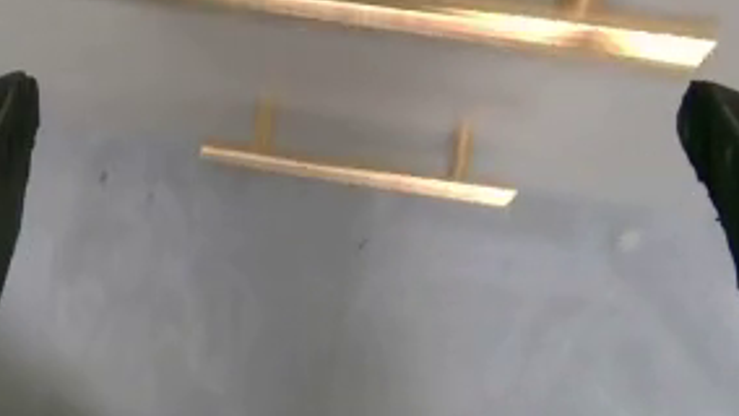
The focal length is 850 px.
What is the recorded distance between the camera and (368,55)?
32.8 cm

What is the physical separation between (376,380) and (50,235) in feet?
0.831

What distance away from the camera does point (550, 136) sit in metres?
0.411

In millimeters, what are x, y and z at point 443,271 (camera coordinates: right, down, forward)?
(50, 43, 603)

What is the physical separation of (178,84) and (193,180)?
217 millimetres

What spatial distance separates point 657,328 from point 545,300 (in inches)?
3.00

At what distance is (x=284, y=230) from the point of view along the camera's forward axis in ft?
1.983

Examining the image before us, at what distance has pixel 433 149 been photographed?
1.488 ft

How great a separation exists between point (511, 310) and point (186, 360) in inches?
8.89

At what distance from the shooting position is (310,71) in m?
0.355

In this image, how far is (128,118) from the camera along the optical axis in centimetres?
49.2

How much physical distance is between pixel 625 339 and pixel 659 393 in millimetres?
40

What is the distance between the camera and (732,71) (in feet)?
0.986

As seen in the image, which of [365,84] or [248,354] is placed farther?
[248,354]

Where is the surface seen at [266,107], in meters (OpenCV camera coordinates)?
(-0.052, -0.051, 0.421)

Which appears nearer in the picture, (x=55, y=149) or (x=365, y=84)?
(x=365, y=84)

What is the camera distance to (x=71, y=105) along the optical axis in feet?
1.584

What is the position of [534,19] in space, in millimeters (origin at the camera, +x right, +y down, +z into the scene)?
(37, -43, 191)

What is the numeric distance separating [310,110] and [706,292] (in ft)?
1.100

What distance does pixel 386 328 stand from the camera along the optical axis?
1.961ft
